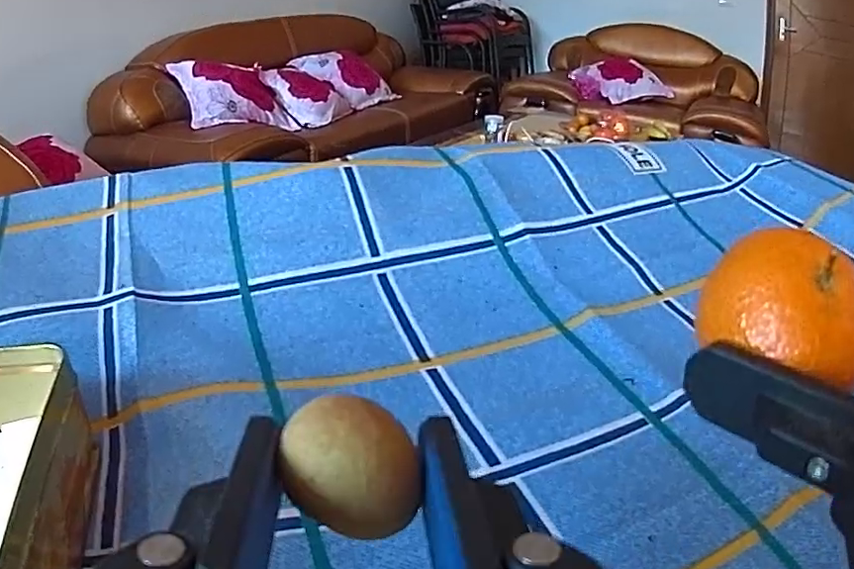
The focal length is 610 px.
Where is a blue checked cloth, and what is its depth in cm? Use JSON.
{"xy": [512, 291], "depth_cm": 34.2}
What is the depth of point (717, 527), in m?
0.184
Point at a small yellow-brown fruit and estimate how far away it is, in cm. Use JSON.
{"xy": [346, 461], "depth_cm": 10.4}
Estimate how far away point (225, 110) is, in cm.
231.3
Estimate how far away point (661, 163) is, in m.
0.428
